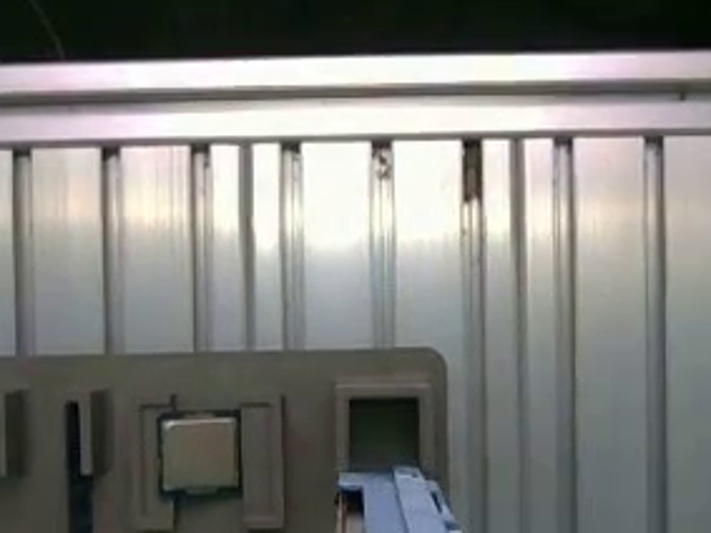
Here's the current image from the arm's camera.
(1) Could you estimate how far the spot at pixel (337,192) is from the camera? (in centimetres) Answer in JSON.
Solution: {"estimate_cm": 45}
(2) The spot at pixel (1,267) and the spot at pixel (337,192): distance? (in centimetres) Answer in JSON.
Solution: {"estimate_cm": 15}
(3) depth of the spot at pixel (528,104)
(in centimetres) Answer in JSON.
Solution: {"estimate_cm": 45}
